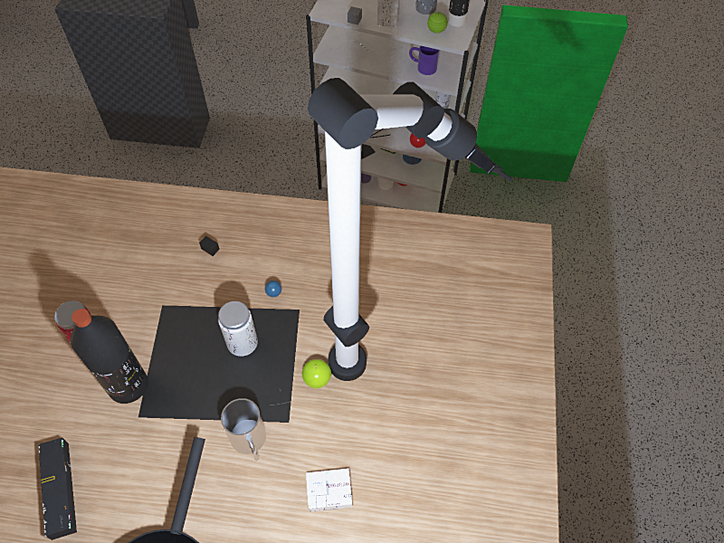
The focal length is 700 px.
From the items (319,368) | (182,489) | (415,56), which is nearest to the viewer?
(182,489)

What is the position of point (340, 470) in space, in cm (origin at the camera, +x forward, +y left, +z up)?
(139.8, 4.3, -39.8)

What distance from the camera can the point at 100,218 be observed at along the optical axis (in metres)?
1.766

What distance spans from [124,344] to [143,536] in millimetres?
360

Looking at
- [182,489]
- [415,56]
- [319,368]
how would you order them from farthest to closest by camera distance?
[415,56] > [319,368] > [182,489]

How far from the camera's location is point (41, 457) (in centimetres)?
139.9

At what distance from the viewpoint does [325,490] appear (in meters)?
1.377

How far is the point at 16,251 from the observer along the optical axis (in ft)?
5.613

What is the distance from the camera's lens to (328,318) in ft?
4.519

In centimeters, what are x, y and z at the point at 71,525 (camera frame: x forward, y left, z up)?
(133.3, 55.6, -48.6)

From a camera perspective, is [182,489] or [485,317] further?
[485,317]

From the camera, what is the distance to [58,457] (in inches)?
55.07

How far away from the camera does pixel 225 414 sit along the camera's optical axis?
138.7 centimetres

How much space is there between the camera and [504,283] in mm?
1669

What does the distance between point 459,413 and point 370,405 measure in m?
0.191

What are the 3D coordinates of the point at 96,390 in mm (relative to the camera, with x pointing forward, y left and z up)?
(1516, 578, -259)

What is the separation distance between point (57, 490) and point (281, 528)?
0.443m

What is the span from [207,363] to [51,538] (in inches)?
17.78

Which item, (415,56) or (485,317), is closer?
(485,317)

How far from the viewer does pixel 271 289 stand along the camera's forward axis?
161.4 cm

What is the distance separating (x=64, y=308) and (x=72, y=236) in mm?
334

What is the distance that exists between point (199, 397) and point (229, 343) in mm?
133

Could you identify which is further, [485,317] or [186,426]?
[485,317]
